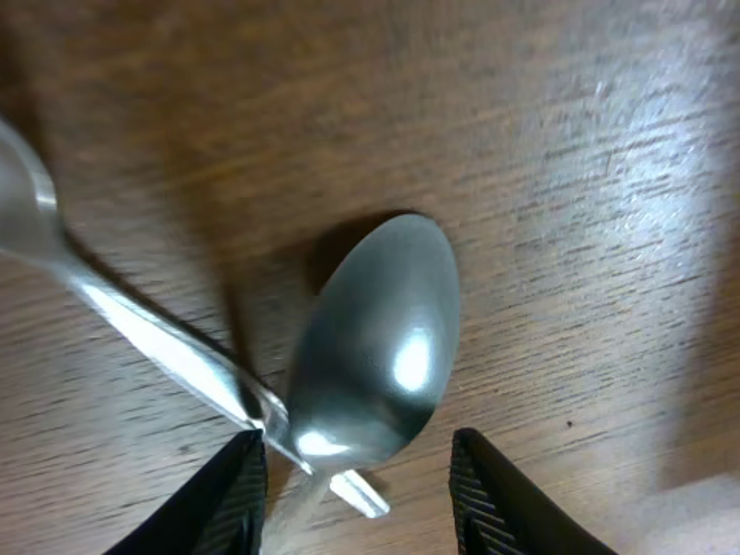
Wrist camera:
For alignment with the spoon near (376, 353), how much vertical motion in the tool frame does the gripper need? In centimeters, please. Just 2.7cm up.
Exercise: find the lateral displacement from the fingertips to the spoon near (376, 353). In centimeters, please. 0.3cm right.
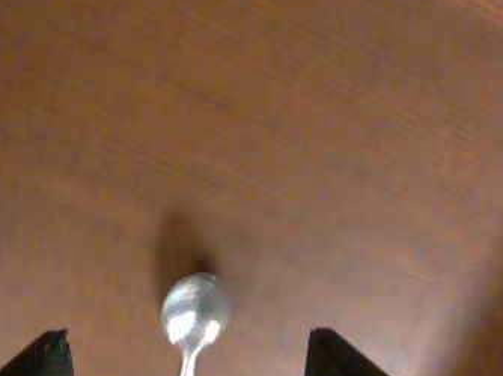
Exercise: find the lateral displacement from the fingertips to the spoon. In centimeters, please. 0.2cm right.
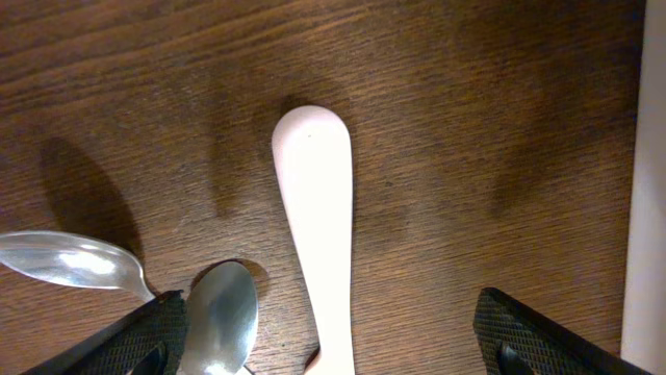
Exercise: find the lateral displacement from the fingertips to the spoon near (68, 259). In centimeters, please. 8.1cm left.
